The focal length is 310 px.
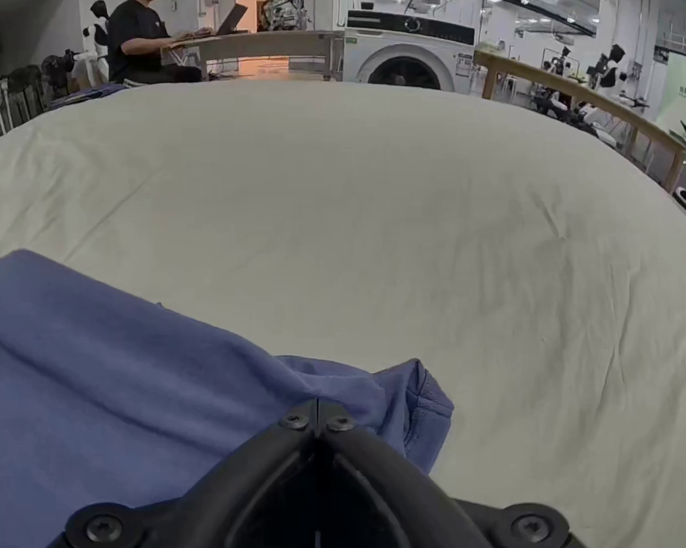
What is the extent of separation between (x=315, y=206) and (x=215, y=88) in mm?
704

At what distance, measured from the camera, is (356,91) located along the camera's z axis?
689 millimetres

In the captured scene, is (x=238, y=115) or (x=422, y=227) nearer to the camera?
(x=422, y=227)

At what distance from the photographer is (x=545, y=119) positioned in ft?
2.602

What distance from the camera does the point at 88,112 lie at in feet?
1.827

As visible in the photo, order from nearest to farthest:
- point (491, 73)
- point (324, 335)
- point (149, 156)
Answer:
point (324, 335)
point (149, 156)
point (491, 73)

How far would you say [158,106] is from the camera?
1.753 feet

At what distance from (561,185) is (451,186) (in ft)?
0.661

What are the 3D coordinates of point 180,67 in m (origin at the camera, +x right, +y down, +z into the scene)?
(-0.976, -1.280, 1.435)

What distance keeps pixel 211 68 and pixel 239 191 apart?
6.094ft

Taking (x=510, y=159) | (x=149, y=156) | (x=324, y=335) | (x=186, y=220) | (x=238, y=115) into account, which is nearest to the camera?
(x=324, y=335)

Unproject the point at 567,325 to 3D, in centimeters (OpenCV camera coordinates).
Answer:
(15.6, 3.6, 17.6)

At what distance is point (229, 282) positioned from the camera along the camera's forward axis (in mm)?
184

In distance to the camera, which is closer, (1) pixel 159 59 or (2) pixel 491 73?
(2) pixel 491 73

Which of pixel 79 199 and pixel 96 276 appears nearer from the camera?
pixel 96 276

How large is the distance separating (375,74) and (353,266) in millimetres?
1398

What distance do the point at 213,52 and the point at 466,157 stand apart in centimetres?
165.8

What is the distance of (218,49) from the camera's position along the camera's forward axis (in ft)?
4.161

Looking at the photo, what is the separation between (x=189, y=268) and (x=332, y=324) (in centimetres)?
10.5

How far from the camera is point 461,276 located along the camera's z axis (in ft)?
0.672

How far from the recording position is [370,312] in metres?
0.176

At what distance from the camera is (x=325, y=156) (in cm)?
33.4

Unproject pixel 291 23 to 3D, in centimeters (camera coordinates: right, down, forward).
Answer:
(-23.4, -129.1, 122.7)
